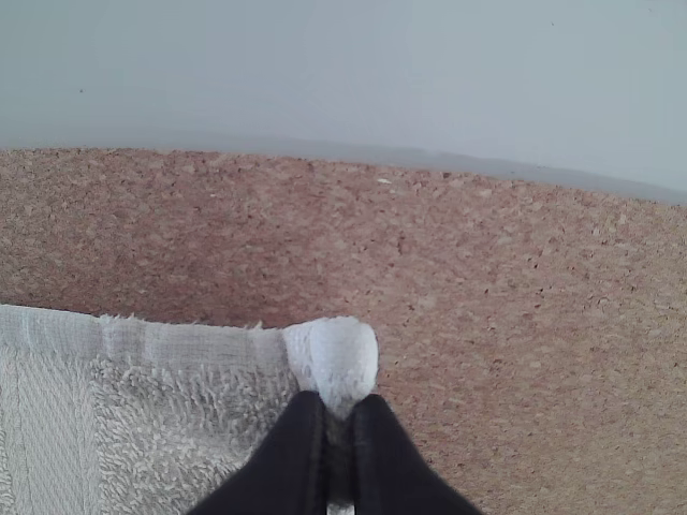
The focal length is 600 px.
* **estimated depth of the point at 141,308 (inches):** 4.2
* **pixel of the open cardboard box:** not in view
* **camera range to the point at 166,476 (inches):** 4.2
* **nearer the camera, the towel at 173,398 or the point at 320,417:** point at 320,417
